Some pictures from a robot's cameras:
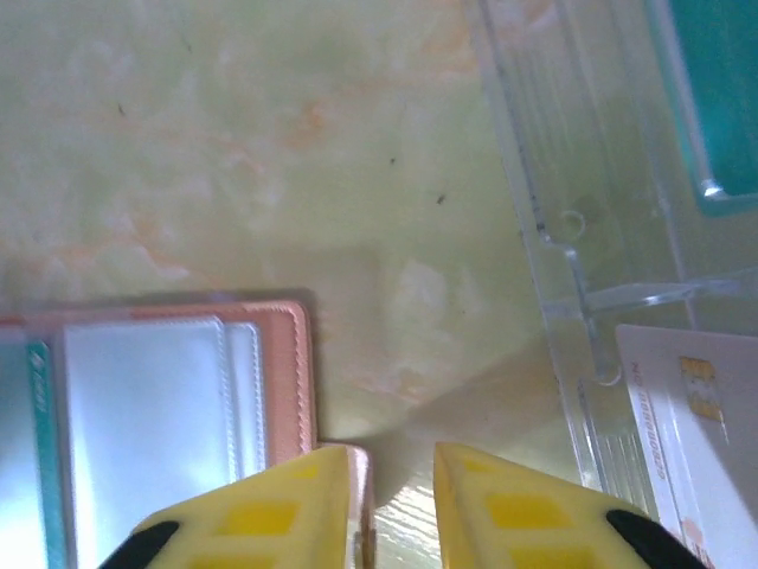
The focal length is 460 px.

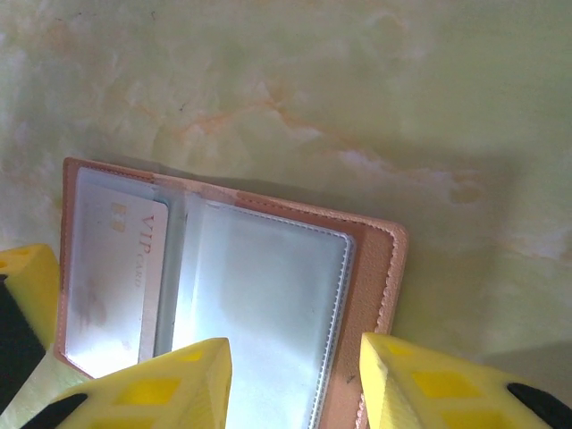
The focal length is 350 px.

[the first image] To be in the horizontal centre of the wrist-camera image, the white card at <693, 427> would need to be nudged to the left.
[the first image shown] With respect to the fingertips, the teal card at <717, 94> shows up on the right side of the frame.
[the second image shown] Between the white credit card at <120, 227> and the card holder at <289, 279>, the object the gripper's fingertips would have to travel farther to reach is the white credit card.
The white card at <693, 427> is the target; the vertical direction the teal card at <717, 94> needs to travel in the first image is down.
